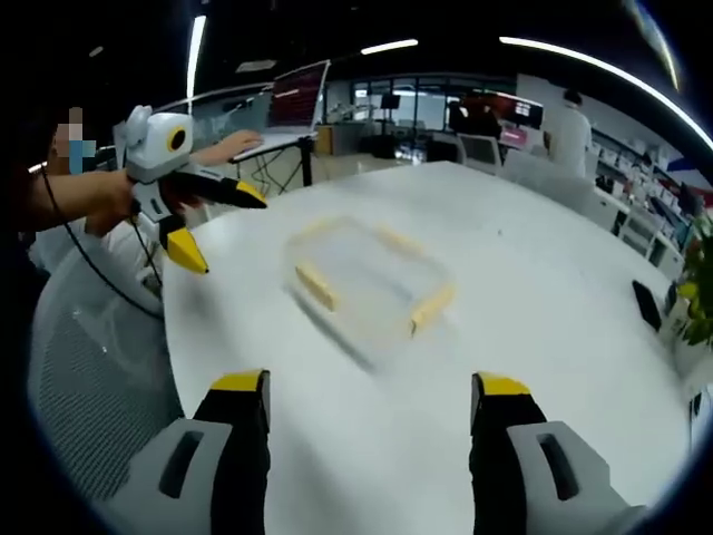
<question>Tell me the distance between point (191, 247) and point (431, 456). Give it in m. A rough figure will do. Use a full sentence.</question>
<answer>The distance of point (191, 247) from point (431, 456) is about 0.27 metres.</answer>
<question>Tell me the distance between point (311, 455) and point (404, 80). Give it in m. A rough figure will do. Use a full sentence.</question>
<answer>The distance of point (311, 455) from point (404, 80) is about 5.36 metres.</answer>
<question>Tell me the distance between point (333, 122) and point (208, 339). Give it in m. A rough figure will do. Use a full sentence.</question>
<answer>The distance of point (333, 122) from point (208, 339) is about 5.37 metres.</answer>
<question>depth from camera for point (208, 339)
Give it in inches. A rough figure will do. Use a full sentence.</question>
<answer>Seen from the camera, point (208, 339) lies at a depth of 9 inches.</answer>
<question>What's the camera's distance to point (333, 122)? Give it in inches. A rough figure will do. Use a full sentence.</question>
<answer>Looking through the camera, point (333, 122) is about 173 inches away.</answer>
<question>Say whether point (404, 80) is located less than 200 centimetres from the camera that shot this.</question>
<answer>No</answer>
